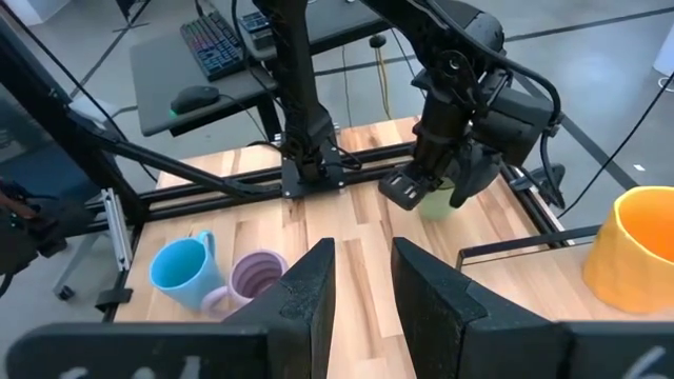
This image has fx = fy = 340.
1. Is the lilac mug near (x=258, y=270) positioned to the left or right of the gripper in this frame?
Left
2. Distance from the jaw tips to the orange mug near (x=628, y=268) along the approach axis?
153 mm
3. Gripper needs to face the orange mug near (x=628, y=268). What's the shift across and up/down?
Right: 242 mm; down: 109 mm
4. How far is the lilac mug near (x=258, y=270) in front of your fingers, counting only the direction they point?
331 mm
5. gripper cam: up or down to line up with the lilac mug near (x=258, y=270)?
Down
